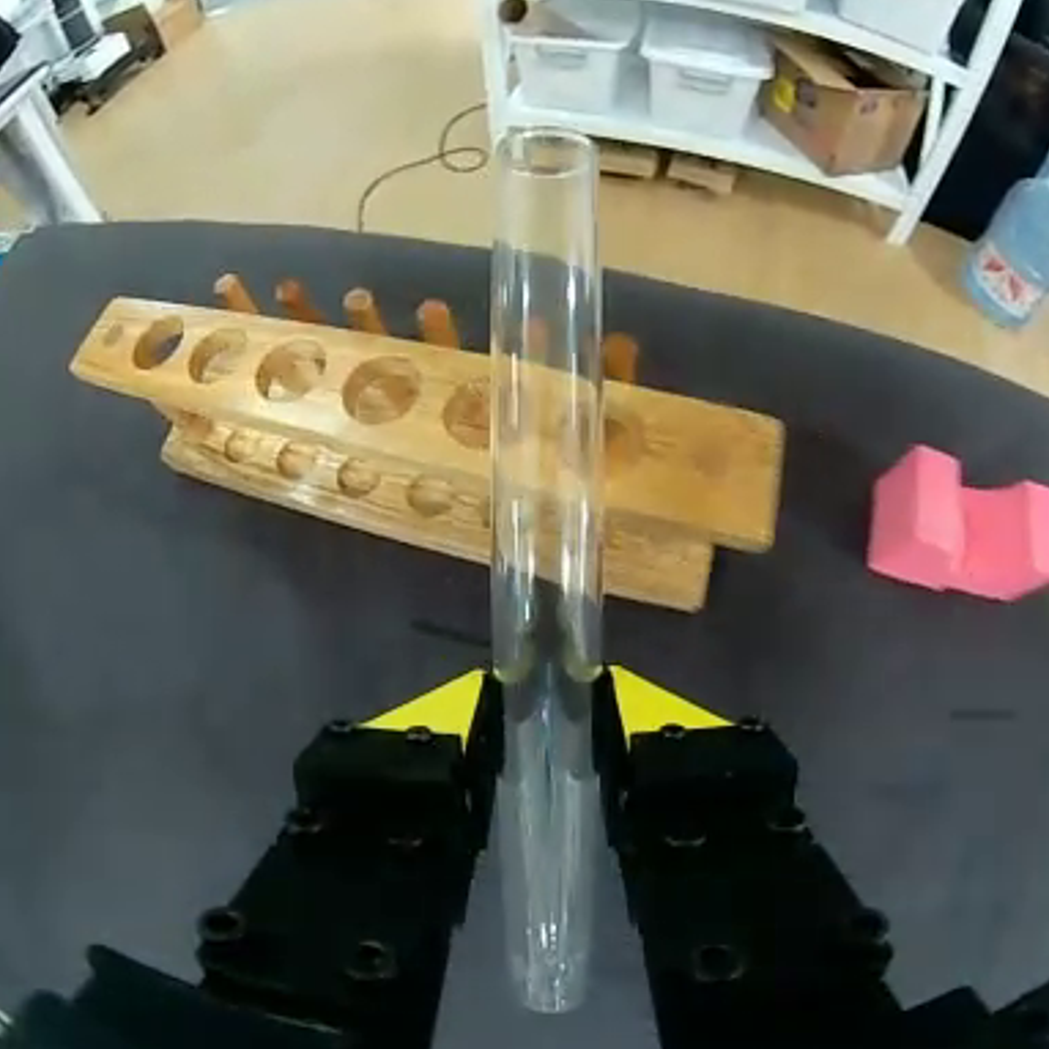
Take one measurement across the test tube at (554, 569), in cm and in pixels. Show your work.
Physical span: about 2.1 cm
Edges: (491, 569), (601, 569)
Span in pixels = 601 - 491 = 110 px
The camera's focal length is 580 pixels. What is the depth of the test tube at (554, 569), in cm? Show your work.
Depth = focal length * physical span / span in pixels = 580 * 2.1 / 110 = 11.1 cm
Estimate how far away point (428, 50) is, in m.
1.831
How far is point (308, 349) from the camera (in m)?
0.157
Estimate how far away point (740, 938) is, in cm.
4.5
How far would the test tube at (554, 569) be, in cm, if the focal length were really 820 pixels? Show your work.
Depth = focal length * physical span / span in pixels = 820 * 2.1 / 110 = 15.7 cm
